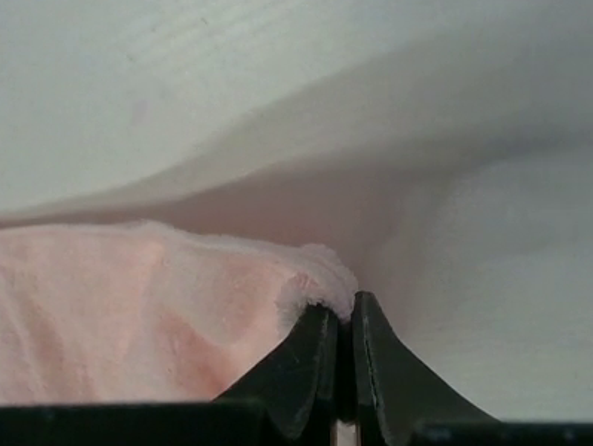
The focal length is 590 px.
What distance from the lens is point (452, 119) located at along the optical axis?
17.0 centimetres

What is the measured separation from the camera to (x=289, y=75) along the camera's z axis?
0.186 metres

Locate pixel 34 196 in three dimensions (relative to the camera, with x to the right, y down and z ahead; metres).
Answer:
(-0.116, -0.012, 0.271)

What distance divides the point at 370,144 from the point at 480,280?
5.9cm

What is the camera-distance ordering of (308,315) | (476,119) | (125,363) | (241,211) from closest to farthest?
(308,315) → (476,119) → (241,211) → (125,363)

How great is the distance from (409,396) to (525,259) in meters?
0.120

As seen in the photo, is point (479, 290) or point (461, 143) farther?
point (479, 290)

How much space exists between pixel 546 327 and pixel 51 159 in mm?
206

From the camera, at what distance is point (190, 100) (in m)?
0.208

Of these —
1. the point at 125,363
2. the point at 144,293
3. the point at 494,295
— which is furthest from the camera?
the point at 125,363

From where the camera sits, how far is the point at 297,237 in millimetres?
218

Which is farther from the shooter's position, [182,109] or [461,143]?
[182,109]

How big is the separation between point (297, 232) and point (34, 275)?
0.477 feet

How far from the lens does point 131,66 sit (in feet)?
0.694

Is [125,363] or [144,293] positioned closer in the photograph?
[144,293]

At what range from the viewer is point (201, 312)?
0.246m

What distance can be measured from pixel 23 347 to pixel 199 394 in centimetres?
12.0

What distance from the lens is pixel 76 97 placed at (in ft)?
0.755

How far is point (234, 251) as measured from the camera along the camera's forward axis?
8.96 inches

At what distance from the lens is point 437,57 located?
6.44 inches

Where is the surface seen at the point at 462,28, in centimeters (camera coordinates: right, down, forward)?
(4.6, -5.3, 15.7)

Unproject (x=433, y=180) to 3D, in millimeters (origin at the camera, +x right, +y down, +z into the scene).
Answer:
(43, -13, 183)
